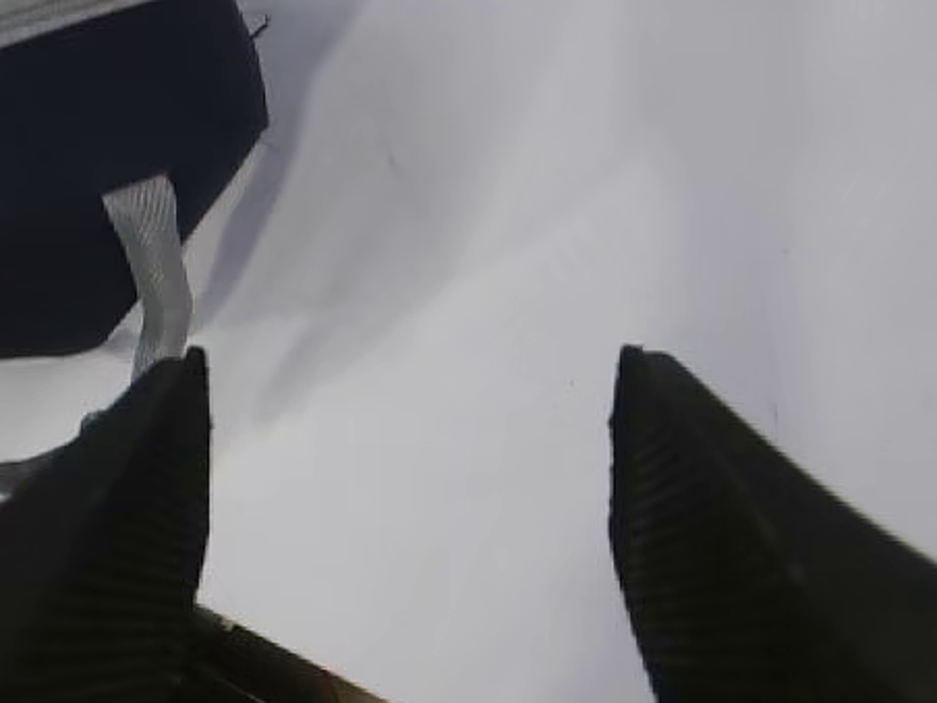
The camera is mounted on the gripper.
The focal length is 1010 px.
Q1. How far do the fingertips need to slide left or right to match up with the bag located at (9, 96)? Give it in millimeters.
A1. left: 106 millimeters

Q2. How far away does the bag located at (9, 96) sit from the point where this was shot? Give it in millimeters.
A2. 281 millimeters

